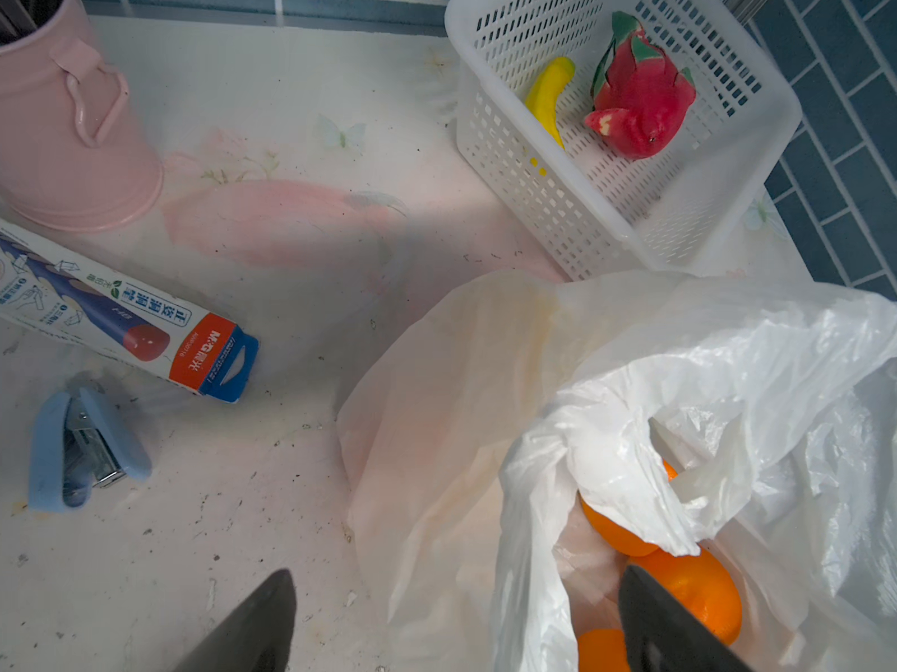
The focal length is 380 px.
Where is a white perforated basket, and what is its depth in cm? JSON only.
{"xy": [612, 213], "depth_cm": 26.8}
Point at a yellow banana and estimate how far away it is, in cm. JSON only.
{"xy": [556, 75], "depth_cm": 39.0}
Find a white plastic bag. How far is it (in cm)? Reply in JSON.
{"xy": [780, 383], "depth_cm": 14.0}
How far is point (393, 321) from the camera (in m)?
0.31
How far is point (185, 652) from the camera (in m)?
0.22
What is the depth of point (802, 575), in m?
0.23
